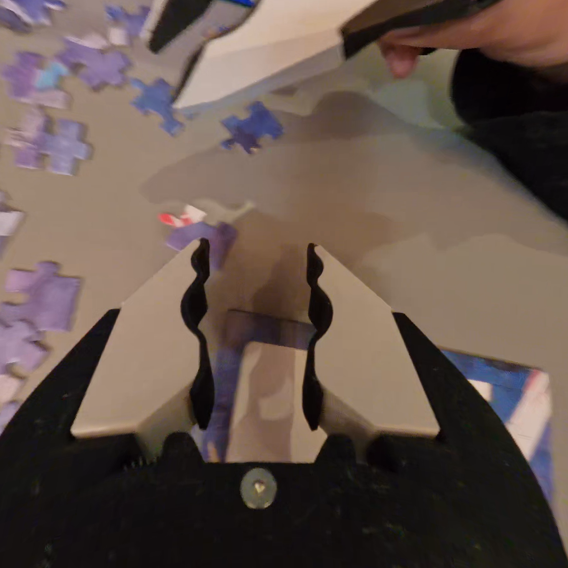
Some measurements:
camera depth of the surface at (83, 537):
4cm
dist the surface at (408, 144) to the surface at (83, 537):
25cm
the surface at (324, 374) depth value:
8cm
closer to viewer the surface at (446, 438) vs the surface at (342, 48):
The surface at (446, 438)
